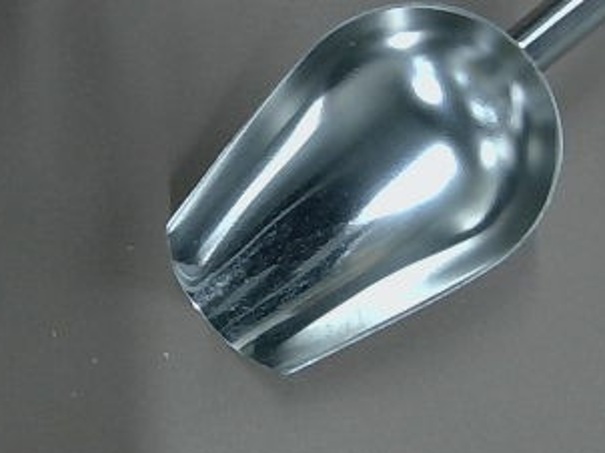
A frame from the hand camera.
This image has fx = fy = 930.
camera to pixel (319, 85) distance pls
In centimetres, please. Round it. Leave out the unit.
33
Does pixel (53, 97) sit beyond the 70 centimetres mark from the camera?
No
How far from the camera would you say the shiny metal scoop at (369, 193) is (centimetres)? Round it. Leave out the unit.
34
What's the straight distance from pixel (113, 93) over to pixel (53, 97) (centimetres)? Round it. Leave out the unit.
2
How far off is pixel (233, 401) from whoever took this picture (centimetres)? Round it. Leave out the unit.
35
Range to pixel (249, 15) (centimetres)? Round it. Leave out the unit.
35
